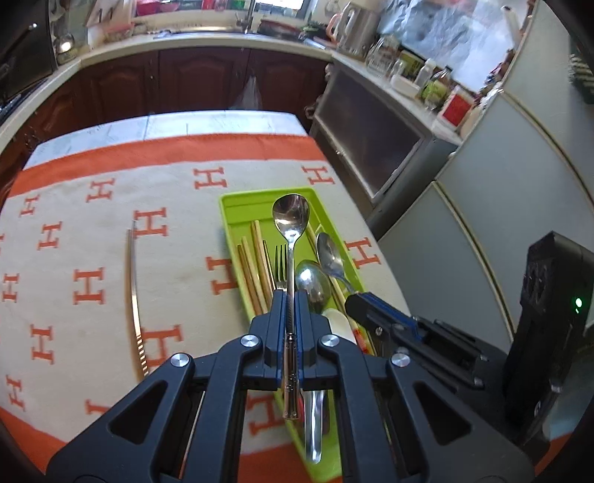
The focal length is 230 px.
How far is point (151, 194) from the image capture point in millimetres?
265

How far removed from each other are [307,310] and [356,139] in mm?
807

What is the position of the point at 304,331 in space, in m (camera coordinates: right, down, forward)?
(0.005, 0.040, 0.087)

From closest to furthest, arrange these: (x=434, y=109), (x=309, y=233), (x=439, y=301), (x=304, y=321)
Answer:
(x=304, y=321), (x=309, y=233), (x=439, y=301), (x=434, y=109)

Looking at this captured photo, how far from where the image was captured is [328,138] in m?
0.895

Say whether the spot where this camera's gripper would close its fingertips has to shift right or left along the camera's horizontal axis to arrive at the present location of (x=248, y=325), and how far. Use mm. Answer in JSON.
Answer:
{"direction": "left", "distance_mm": 42}

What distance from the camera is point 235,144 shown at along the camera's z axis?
14.29 inches

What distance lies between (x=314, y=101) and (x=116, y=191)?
99.8 cm

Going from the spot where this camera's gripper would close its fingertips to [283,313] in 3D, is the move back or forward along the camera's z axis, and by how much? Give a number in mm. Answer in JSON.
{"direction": "back", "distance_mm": 28}

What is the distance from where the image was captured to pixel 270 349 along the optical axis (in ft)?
0.254

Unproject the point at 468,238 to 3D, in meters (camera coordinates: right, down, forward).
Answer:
(0.438, 0.013, 0.439)

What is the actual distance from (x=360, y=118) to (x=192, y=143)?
637 mm

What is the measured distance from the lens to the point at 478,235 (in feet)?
1.367

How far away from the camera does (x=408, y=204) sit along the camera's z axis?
0.704 meters

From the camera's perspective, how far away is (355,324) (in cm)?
22.3

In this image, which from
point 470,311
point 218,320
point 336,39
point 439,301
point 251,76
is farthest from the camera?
point 336,39

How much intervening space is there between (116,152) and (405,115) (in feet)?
2.334

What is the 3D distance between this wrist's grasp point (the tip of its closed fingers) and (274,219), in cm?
5.3

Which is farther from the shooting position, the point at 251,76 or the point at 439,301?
the point at 251,76

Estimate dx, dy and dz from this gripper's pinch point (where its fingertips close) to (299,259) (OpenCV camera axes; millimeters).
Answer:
(10, -4, 139)

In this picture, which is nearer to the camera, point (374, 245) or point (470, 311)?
point (374, 245)

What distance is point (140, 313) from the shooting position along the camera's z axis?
7.25 inches

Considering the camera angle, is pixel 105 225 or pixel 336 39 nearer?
pixel 105 225

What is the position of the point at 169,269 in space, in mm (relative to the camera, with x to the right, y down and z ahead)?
(-132, 39, 220)

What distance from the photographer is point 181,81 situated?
2.242ft

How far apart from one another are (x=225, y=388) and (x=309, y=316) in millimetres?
52

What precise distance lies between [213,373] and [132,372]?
0.177m
